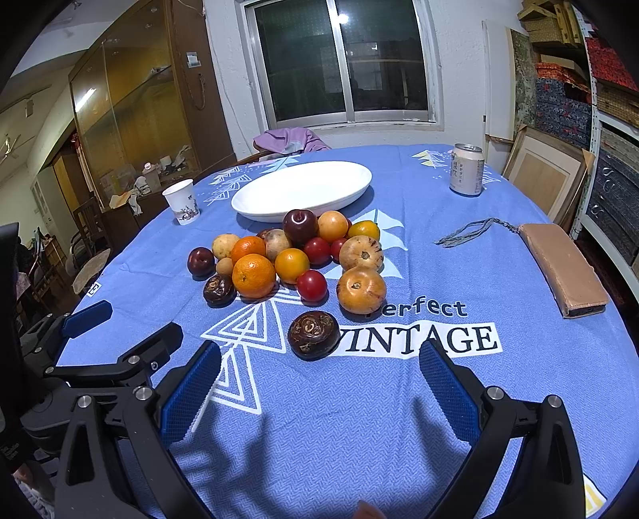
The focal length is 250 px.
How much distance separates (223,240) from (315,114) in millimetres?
1505

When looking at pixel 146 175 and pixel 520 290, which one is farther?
pixel 146 175

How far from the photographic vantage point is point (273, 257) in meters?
0.277

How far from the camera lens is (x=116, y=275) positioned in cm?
35.2

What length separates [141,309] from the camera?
0.272 meters

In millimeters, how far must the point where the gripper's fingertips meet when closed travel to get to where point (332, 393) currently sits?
64

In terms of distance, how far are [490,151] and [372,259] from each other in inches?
62.19

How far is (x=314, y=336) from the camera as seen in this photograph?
7.44 inches

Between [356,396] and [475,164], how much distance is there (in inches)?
16.05

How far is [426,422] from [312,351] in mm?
103

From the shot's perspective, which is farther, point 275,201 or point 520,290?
point 275,201

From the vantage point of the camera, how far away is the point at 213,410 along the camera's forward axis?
0.161 m

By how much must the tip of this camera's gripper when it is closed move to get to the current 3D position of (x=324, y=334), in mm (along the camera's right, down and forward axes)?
(1, 13, 61)

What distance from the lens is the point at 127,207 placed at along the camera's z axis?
46.86 inches

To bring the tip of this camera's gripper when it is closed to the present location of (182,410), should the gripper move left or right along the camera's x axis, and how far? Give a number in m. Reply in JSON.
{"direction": "left", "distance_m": 0.051}

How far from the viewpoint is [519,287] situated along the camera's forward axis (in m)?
0.207

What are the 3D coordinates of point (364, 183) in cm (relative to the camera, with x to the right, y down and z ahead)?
(7.4, -15.5, 40.3)

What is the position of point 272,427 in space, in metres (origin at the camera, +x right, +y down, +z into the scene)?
(-0.035, 0.111, 0.149)

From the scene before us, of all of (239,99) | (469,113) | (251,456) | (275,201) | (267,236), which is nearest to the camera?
(251,456)

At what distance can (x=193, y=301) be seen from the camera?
27.2 cm

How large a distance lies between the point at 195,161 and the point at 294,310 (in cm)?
133.7

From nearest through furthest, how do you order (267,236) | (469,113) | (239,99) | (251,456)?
(251,456) → (267,236) → (469,113) → (239,99)

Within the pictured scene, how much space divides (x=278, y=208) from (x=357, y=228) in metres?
0.191

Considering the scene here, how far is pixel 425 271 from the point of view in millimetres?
250

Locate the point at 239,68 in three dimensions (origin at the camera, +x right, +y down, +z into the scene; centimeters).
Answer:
(-52.0, -129.4, 108.8)

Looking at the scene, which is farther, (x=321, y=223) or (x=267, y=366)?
(x=321, y=223)

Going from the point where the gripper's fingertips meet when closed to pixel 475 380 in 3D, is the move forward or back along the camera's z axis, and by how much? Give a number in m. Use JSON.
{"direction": "back", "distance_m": 0.057}
